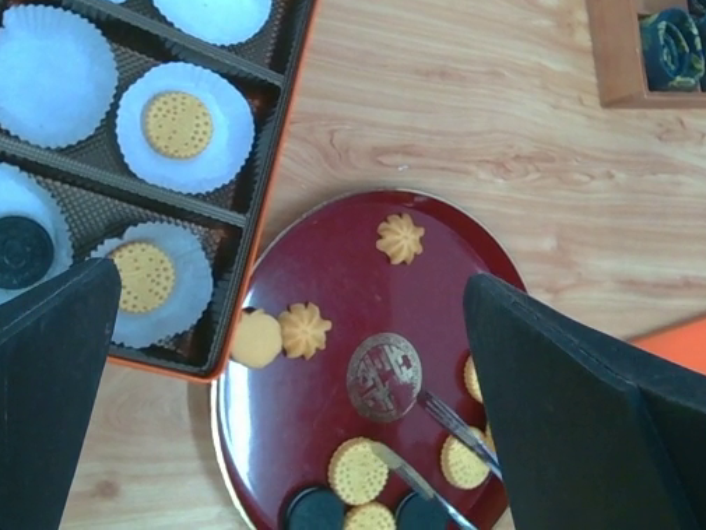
Prompt: Pretend the robot grabs the golden cookie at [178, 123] and brings it to the dark red plate at [290, 407]. Does the gripper carry it left or right in the frame?
Response: Right

Prompt: Using the tray at [108, 200] as the anchor, say whether the dark red plate at [290, 407] is right or left of it in the image.
Response: Right

Prompt: In the image, is the tray at [108, 200] up or down from the dark red plate at [290, 407]?
Response: Up

Prompt: In the camera image, is the golden cookie up or down from the dark red plate at [290, 407]?
Response: Up

